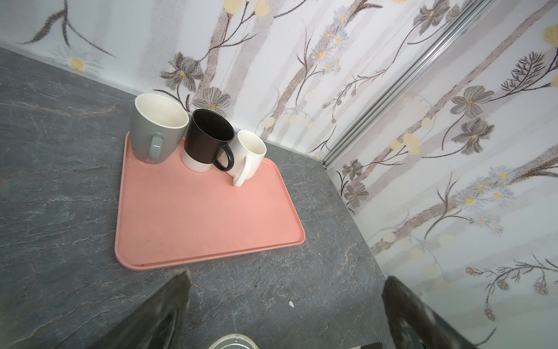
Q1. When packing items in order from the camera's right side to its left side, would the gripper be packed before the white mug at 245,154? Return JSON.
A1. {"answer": "yes"}

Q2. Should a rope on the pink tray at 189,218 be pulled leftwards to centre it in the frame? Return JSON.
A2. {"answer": "no"}

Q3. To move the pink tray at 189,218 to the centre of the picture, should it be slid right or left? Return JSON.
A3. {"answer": "right"}

